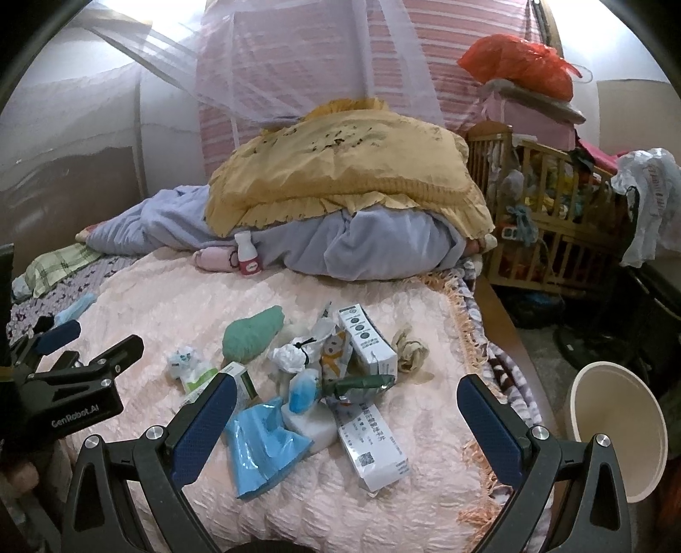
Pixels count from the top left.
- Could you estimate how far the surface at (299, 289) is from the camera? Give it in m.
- 0.526 m.
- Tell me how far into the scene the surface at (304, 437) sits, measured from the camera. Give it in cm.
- 21.8 cm.
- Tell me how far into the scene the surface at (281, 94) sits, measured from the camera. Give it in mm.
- 522 mm.
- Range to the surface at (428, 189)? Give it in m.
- 0.444 m.
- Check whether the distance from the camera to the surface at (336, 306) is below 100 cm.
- Yes.
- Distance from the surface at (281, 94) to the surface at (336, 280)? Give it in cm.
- 52.9 cm.
